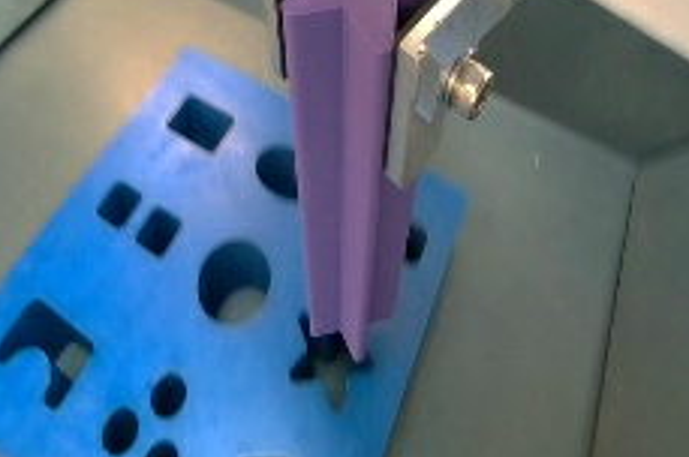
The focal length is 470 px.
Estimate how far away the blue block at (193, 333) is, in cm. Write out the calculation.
True size ≈ 22.8 cm
Edges: (31, 246), (386, 436)
Size in the image = √((386 - 31)² + (436 - 246)²) = 403 px
Distance from the camera = focal length × true size / size in the image = 470 × 22.8 / 403 = 26.6 cm
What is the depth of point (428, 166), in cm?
37.7
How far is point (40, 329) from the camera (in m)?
0.285
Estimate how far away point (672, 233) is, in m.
0.310
